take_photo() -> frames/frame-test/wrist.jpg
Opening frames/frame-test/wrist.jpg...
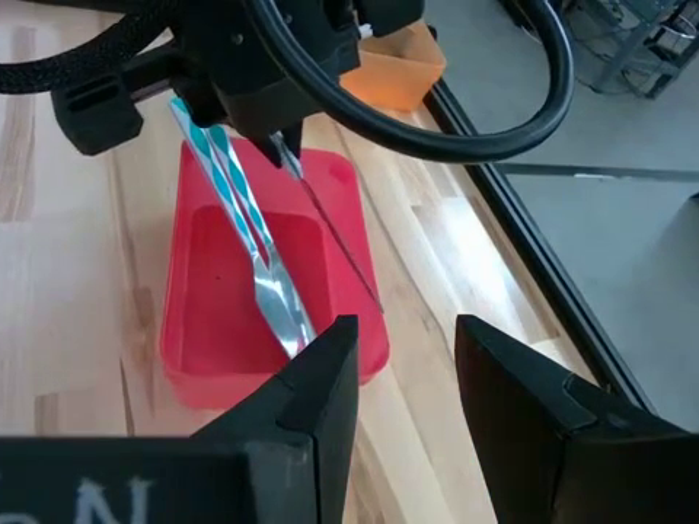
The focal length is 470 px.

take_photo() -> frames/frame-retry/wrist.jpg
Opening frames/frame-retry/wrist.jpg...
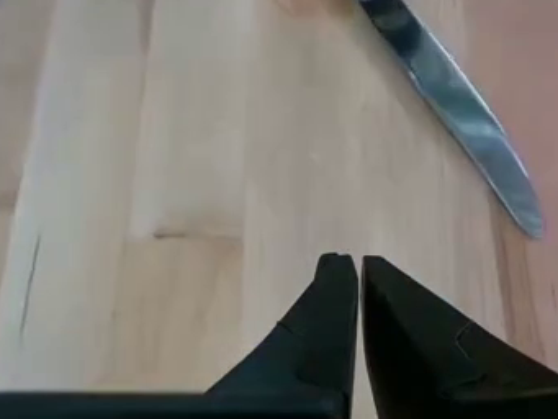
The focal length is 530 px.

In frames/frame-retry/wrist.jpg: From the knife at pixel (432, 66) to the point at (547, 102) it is 4 cm.
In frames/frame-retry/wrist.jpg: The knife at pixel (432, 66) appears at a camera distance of 20 cm.
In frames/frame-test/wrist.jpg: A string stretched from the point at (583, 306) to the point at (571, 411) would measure 41 cm.
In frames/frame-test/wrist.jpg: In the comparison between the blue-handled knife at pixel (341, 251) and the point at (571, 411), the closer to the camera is the point at (571, 411).
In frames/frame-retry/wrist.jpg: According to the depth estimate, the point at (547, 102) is 19 cm from the camera.
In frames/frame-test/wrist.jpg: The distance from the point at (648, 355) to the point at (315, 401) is 194 cm.
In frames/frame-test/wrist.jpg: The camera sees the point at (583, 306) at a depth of 43 cm.
